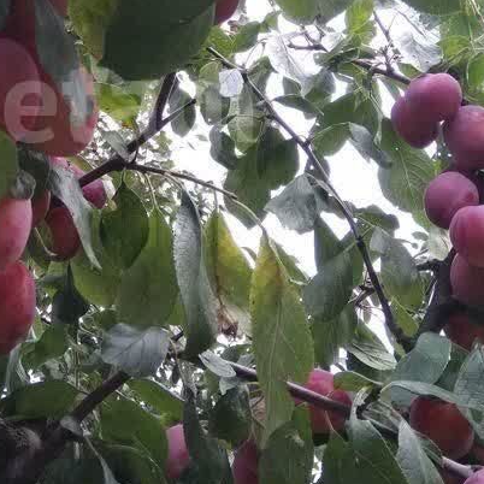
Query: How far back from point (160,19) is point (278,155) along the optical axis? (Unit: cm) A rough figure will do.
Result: Approx. 32 cm
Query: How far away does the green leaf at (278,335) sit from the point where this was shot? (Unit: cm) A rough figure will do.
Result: Approx. 63 cm
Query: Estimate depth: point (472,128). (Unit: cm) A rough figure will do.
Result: Approx. 87 cm
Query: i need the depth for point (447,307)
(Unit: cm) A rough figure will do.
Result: Approx. 83 cm
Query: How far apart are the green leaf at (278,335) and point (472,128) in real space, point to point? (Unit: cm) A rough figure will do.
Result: Approx. 29 cm
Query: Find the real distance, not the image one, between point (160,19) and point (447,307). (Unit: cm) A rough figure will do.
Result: Approx. 36 cm
